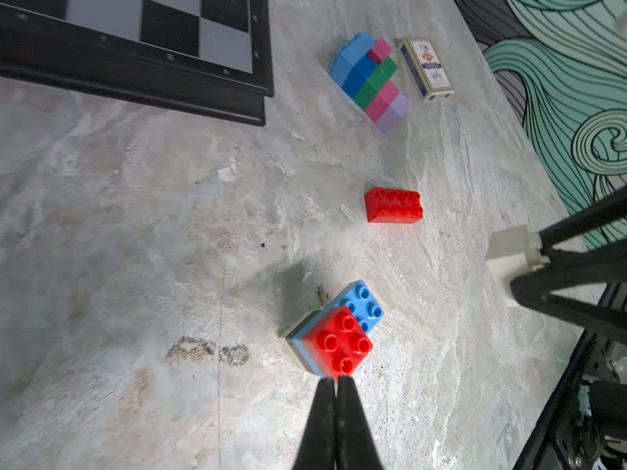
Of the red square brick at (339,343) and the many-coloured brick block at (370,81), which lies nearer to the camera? red square brick
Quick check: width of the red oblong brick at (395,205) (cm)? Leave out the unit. 3.5
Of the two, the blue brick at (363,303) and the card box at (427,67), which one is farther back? card box
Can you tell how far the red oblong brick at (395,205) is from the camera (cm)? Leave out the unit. 28.4
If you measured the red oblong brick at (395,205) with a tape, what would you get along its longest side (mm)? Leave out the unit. 65
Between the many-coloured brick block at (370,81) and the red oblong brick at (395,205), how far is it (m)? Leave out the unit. 0.144
